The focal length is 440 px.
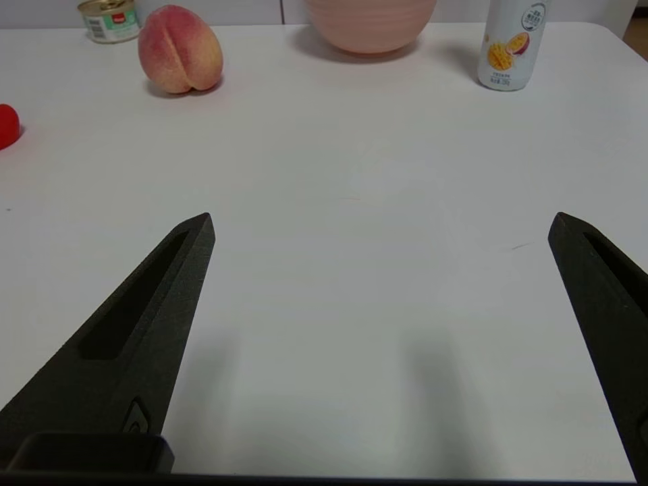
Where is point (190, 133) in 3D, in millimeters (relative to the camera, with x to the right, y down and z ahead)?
(-115, -94, 382)

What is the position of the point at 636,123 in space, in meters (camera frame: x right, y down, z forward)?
(0.267, -0.102, 0.361)

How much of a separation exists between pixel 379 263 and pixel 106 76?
39.1 centimetres

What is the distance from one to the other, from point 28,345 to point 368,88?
34.8 centimetres

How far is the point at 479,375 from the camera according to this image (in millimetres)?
202

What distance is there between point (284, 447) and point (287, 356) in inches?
1.74

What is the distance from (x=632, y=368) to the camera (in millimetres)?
78

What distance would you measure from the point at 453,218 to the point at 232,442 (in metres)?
0.187

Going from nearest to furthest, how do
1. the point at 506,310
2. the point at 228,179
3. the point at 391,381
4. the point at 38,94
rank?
1. the point at 391,381
2. the point at 506,310
3. the point at 228,179
4. the point at 38,94

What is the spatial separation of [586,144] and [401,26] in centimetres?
21.2

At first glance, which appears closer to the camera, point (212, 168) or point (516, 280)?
point (516, 280)

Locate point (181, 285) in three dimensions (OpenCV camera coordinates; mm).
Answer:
(-31, 9, 98)

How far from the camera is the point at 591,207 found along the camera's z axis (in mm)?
285

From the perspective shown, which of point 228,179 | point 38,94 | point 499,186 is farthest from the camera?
point 38,94

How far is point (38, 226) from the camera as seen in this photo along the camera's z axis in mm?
300

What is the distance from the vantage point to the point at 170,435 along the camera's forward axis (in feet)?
0.626

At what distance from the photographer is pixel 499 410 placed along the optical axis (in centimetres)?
18.9

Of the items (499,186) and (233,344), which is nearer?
(233,344)

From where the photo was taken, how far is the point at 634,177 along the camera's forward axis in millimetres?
308

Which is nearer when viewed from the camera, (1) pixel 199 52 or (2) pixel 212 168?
(2) pixel 212 168

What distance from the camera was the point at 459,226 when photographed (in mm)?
279

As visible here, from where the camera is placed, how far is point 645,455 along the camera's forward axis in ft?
0.242

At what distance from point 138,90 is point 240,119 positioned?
13.1cm
